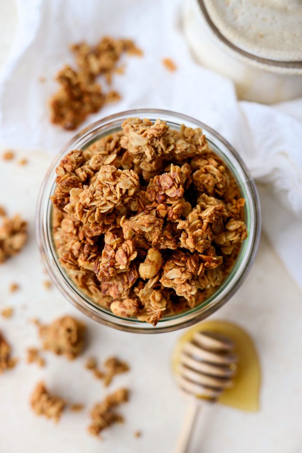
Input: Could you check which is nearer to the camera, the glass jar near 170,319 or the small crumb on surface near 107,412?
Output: The closer one is the glass jar.
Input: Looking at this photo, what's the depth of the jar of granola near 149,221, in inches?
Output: The depth is 10.9 inches.
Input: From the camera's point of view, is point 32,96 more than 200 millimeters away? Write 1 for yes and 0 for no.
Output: 1
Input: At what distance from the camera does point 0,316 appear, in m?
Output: I'd estimate 0.394 meters.
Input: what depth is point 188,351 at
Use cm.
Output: That's 37.8 centimeters.
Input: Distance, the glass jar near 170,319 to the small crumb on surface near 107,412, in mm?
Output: I'd say 104 millimeters.
